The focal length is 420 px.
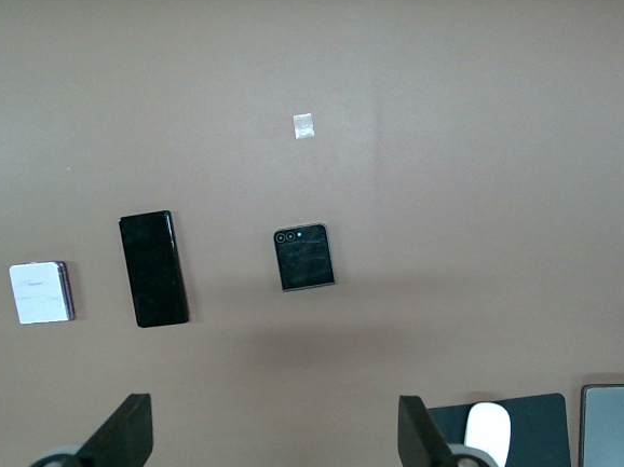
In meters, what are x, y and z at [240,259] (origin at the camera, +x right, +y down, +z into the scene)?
(-0.098, 0.036, 0.570)

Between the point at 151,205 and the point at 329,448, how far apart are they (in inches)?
16.75

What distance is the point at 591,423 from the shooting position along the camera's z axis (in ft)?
1.850

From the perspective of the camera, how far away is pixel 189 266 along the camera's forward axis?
57.4cm

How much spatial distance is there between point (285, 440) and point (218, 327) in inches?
7.55

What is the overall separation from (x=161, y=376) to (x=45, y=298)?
196 millimetres

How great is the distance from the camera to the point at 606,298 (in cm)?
55.7

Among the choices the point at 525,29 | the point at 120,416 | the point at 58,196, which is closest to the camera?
the point at 120,416

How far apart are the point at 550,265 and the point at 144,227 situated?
546 millimetres

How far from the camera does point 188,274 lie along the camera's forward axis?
1.885ft

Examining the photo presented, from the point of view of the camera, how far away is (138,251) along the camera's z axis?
1.863 feet

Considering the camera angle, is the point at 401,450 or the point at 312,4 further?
the point at 312,4

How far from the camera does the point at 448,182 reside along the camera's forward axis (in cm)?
55.1

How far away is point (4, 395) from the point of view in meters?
0.602

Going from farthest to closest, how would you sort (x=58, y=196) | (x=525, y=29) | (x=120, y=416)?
(x=58, y=196)
(x=525, y=29)
(x=120, y=416)

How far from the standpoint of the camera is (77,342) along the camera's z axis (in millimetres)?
590

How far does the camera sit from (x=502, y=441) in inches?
22.09

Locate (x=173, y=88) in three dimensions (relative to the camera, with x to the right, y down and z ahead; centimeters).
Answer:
(-18.3, -19.0, 55.2)

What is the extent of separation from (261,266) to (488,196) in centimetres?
31.3

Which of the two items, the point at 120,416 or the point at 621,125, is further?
the point at 621,125

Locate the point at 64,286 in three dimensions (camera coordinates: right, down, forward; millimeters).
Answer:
(-348, 74, 573)

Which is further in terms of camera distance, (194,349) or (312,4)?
(194,349)

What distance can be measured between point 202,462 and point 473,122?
23.92 inches
